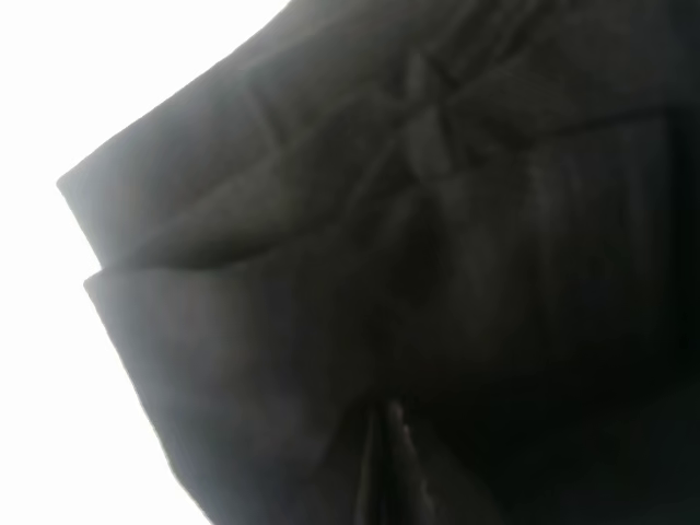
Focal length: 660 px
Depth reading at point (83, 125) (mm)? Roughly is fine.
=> around 180 mm
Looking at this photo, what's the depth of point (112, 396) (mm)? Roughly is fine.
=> around 204 mm
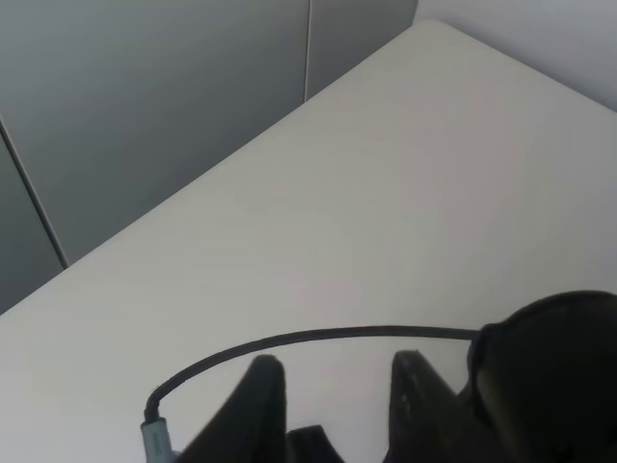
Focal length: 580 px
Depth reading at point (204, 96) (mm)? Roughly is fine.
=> around 741 mm
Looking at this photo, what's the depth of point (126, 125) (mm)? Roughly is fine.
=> around 687 mm
